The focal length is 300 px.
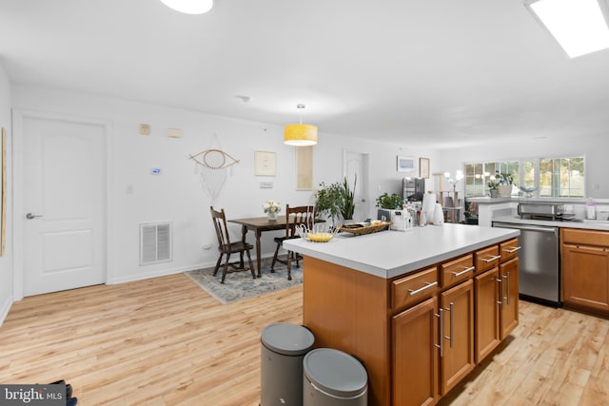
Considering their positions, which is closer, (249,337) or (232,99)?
(249,337)

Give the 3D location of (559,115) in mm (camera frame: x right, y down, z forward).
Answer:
(3987, -1371, 4699)

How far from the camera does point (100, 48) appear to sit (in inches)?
95.0

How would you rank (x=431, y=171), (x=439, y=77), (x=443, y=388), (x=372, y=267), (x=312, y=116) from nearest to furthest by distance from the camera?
(x=372, y=267)
(x=443, y=388)
(x=439, y=77)
(x=312, y=116)
(x=431, y=171)

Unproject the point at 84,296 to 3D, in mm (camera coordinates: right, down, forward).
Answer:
(-2470, 1045, 3363)

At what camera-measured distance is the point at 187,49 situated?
246 cm

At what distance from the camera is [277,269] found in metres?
4.44

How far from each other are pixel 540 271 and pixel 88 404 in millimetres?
3874

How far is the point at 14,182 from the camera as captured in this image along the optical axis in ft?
10.4

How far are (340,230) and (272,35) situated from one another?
5.00ft

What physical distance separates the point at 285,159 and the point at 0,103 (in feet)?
11.8

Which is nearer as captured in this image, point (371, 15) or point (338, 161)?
point (371, 15)

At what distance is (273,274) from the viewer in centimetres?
419

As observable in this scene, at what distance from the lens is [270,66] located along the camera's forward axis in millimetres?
2762

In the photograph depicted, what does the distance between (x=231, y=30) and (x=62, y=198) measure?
2915 millimetres

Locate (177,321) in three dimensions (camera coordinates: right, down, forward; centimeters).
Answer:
(-115, 108, 272)

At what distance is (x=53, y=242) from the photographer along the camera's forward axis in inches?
136

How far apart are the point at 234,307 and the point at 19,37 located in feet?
9.25

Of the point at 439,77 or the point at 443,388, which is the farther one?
the point at 439,77

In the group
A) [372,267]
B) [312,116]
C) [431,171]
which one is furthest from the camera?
[431,171]

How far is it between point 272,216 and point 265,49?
2.43 meters

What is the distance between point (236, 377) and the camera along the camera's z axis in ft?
6.31

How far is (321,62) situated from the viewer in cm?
267
